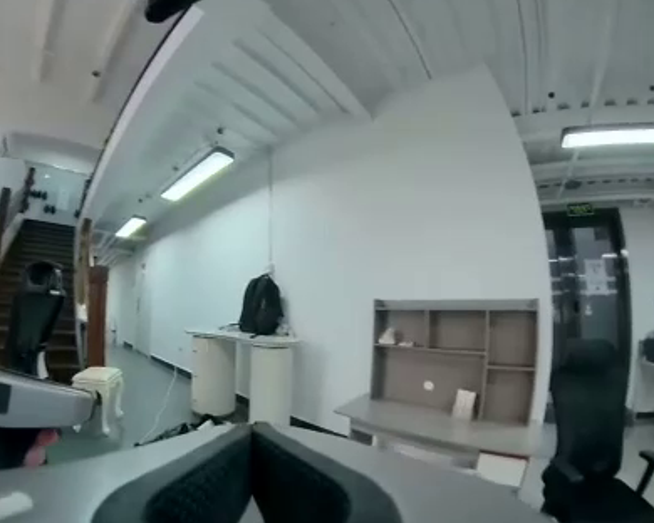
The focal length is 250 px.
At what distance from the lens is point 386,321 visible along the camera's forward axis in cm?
162.2

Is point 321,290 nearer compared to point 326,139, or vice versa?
point 321,290

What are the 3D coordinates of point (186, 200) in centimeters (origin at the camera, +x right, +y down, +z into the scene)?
(-204.3, -98.9, 342.0)

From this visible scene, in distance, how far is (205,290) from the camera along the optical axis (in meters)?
2.779

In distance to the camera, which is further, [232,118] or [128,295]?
[128,295]

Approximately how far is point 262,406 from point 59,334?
129.33 inches

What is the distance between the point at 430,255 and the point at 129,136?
2.447 metres

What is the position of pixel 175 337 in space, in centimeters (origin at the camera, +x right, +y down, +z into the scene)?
(-211.5, 106.6, 303.6)

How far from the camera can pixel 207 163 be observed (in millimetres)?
2031

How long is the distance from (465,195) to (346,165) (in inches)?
34.94

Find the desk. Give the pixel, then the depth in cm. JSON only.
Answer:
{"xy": [440, 409], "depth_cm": 128.8}

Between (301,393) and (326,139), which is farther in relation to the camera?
(326,139)

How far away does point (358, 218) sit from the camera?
1.862 meters

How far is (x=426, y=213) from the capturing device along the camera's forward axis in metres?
1.613

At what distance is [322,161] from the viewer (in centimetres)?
212.2

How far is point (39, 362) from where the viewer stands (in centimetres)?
81.5

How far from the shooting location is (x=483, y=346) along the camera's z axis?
4.272 ft

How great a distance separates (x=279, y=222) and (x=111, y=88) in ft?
9.099
